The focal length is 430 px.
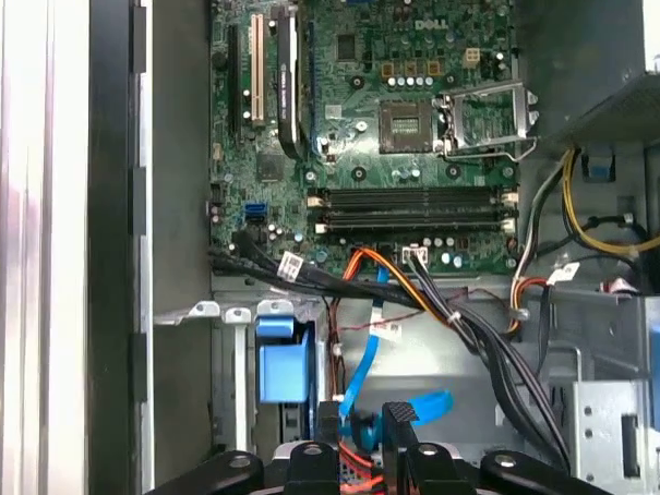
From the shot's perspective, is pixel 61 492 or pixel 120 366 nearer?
pixel 120 366

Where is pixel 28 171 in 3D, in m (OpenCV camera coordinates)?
(-0.267, -0.067, 0.384)

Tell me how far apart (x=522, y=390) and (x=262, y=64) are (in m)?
0.301

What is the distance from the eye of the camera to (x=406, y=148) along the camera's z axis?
34.5cm

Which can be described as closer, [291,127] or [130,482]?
[130,482]

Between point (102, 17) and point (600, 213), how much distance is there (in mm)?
364

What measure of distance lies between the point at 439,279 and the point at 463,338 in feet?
0.234

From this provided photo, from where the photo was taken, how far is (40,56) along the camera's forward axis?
0.389 metres

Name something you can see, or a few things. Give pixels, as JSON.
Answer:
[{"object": "blue cable", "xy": [358, 379]}]

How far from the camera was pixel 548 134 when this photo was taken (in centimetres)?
30.3

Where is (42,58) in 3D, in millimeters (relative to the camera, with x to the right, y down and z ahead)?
(-257, -169, 388)

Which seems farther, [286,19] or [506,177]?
[506,177]

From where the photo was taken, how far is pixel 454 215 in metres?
0.333

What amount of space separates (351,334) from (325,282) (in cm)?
9.0

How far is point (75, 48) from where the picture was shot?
388mm

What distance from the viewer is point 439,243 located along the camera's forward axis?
1.086ft

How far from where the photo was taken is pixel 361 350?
0.352 meters

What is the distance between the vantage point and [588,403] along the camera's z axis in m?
0.190
